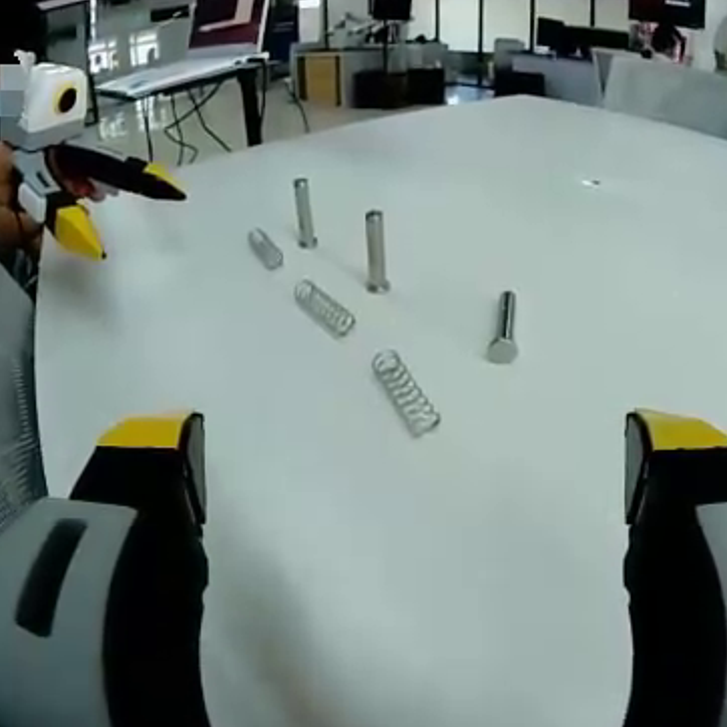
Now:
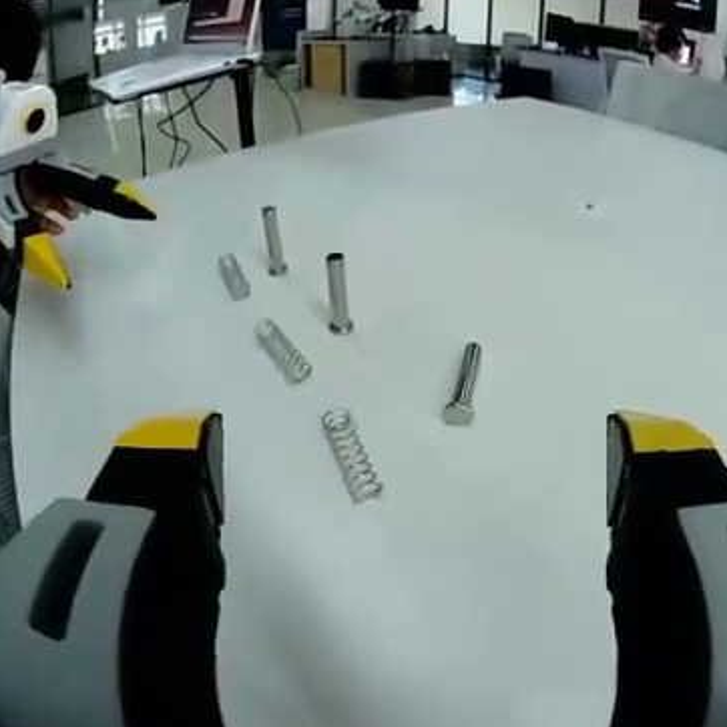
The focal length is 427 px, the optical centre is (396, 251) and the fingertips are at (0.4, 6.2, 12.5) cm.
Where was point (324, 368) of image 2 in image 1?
[367, 321]
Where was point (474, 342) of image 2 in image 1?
[508, 291]
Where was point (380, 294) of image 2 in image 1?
[411, 259]
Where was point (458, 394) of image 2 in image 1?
[501, 332]
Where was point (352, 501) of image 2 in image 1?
[409, 435]
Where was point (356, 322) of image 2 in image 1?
[392, 283]
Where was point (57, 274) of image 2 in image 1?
[92, 244]
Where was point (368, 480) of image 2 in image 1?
[426, 413]
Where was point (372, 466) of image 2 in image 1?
[428, 400]
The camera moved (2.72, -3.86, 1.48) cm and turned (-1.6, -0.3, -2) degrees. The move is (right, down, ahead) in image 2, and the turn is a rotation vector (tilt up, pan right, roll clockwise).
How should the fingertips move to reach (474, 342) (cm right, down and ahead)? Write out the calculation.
Same point in image 1: (508, 291)
Lens distortion: small
Without the rotation = (508, 291) rotated by (1.6, 0.3, 2) degrees = (509, 283)
Parallax in y = 283 - 342 = -59 px
Pixels from centre = 283 - 251 = 32 px
Depth = (focal length · move down - pixels from centre · move ahead) / parallax = (427 · (-3.86) - 32 · 1.48) / (-59) = (-1648.22 - 47.36) / (-59) = -1695.58 / (-59) = 28.7 cm
Right of the camera ≈ 5.4 cm
Down from the camera ≈ 6.3 cm
Offset = (right, down, depth) - fingertips = (5.4, 6.3, 28.7) - (0.4, 6.2, 12.5) = (5.0, 0.1, 16.2) cm
Would closing now pinch that exact spot? no
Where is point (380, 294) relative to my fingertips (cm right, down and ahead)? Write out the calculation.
Same point in image 1: (411, 259)
Lens distortion: small
Without the rotation = (411, 259) rotated by (1.6, 0.3, 2) degrees = (413, 248)
Parallax in y = 248 - 294 = -46 px
Pixels from centre = 248 - 251 = -3 px
Depth = (focal length · move down - pixels from centre · move ahead) / parallax = (427 · (-3.86) - (-3) · 1.48) / (-46) = (-1648.22 - (-4.44)) / (-46) = -1643.78 / (-46) = 35.7 cm
Right of the camera = (x - centre x) · depth / focal length = (380 - 396) · 35.7 / 427 = -1.3 cm
Down from the camera = (y - centre y) · depth / focal length = (294 - 251) · 35.7 / 427 = 3.6 cm
Offset = (right, down, depth) - fingertips = (-1.3, 3.6, 35.7) - (0.4, 6.2, 12.5) = (-1.7, -2.6, 23.2) cm
Would closing now pinch that exact spot? no
